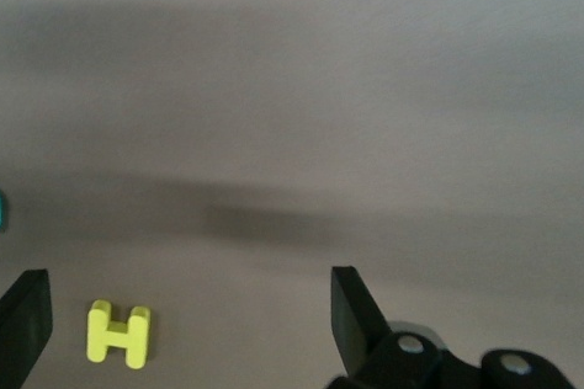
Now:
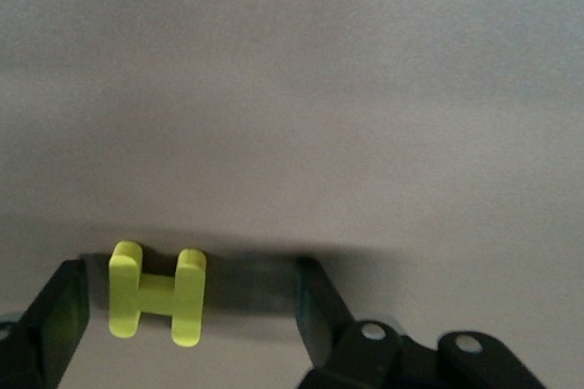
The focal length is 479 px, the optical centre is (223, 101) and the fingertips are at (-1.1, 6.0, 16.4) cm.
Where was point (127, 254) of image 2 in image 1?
[100, 308]
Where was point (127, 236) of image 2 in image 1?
[102, 296]
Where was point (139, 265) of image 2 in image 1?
[108, 315]
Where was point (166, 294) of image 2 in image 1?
[123, 335]
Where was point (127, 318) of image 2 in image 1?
[99, 349]
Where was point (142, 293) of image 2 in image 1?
[108, 333]
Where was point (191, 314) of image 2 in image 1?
[138, 347]
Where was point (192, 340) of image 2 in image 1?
[139, 364]
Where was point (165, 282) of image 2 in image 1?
[123, 327]
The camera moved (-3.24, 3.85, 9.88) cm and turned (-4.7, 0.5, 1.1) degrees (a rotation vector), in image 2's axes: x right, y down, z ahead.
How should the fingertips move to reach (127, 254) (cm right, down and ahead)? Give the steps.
Same point in image 1: (100, 308)
Lens distortion: small
Without the rotation = (100, 308) rotated by (4.7, -0.5, -1.1) degrees = (103, 266)
Shift in x = 103 - 127 = -24 px
Pixels from centre = 103 - 223 = -120 px
Depth = (focal length × move right - pixels from centre × move ahead) / shift = (479 × (-3.24) - (-120) × 9.88) / (-24) = (-1551.96 - (-1185.6)) / (-24) = -366.36 / (-24) = 15.3 cm
Right of the camera = (x - centre x) × depth / focal length = (127 - 223) × 15.3 / 479 = -3.1 cm
Down from the camera = (y - centre y) × depth / focal length = (254 - 101) × 15.3 / 479 = 4.9 cm
From the fingertips = (right, down, depth) - fingertips = (-3.1, 4.9, 15.3) - (-1.1, 6.0, 16.4) = (-2.0, -1.1, -1.1) cm
Between the fingers? maybe
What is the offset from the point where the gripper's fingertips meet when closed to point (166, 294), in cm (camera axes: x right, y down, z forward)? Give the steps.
Same point in image 1: (123, 335)
Lens distortion: small
Without the rotation = (123, 335) rotated by (4.7, -0.5, -1.1) degrees = (126, 290)
Shift in x = 126 - 166 = -40 px
Pixels from centre = 126 - 223 = -97 px
Depth = (focal length × move right - pixels from centre × move ahead) / shift = (479 × (-3.24) - (-97) × 9.88) / (-40) = (-1551.96 - (-958.36)) / (-40) = -593.6 / (-40) = 14.8 cm
Right of the camera = (x - centre x) × depth / focal length = (166 - 223) × 14.8 / 479 = -1.8 cm
Down from the camera = (y - centre y) × depth / focal length = (294 - 101) × 14.8 / 479 = 6.0 cm
From the fingertips = (right, down, depth) - fingertips = (-1.8, 6.0, 14.8) - (-1.1, 6.0, 16.4) = (-0.7, 0.0, -1.6) cm
Between the fingers? yes
